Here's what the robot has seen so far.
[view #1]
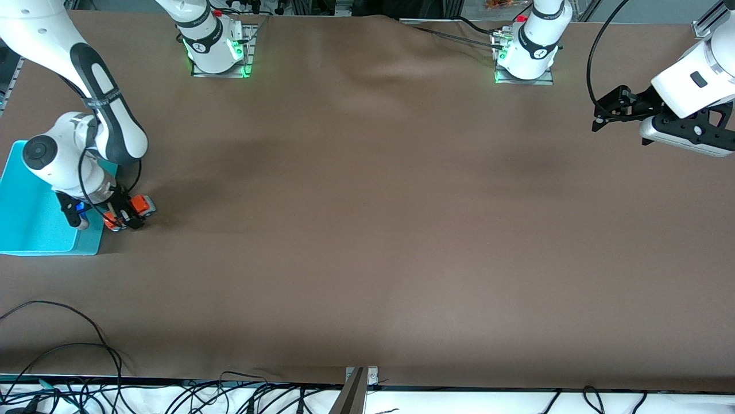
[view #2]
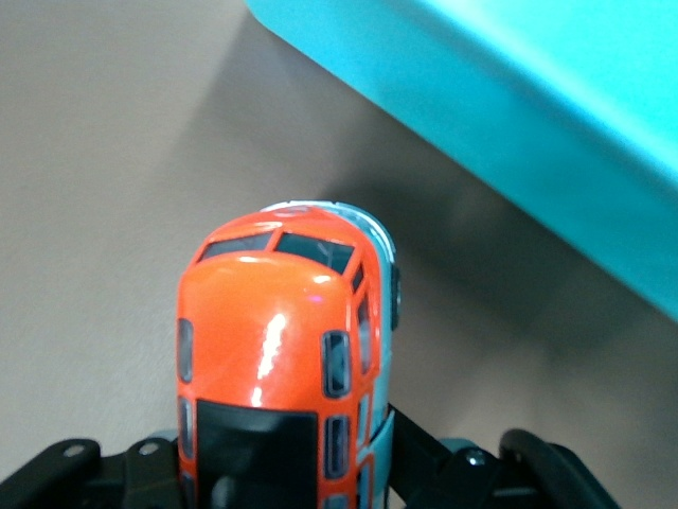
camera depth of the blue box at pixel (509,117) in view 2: 3.8 inches
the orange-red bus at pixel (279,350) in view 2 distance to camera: 3.3 inches
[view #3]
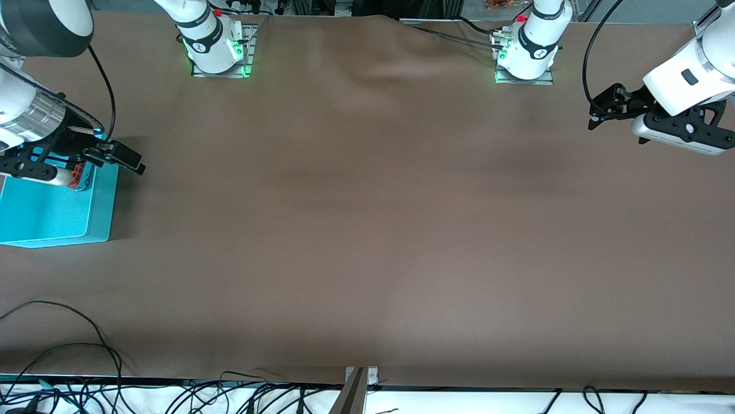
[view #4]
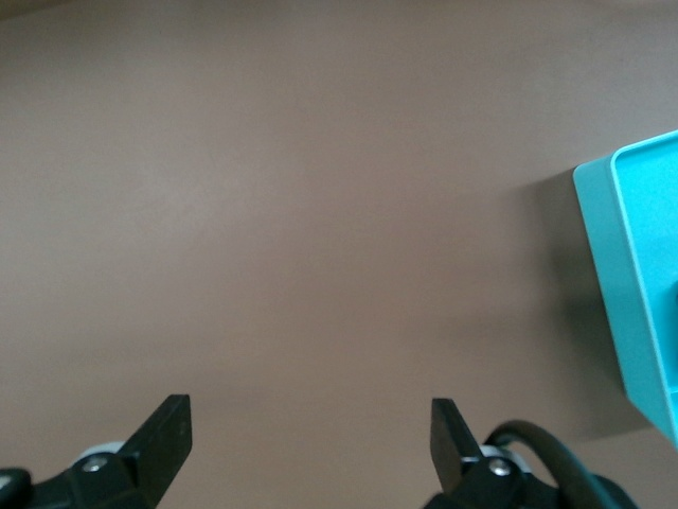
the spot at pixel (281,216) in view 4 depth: 20.1 inches
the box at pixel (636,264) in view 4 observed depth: 15.4 inches
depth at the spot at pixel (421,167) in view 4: 19.3 inches
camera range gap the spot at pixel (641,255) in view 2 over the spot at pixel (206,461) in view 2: 1.1 inches
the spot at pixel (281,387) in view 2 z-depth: 3.3 inches
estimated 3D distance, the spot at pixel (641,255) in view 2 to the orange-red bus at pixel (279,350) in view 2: 4.2 inches
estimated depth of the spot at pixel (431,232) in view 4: 19.6 inches
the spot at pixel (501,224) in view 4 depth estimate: 19.3 inches
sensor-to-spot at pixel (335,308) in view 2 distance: 3.4 inches
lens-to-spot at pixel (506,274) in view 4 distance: 19.5 inches
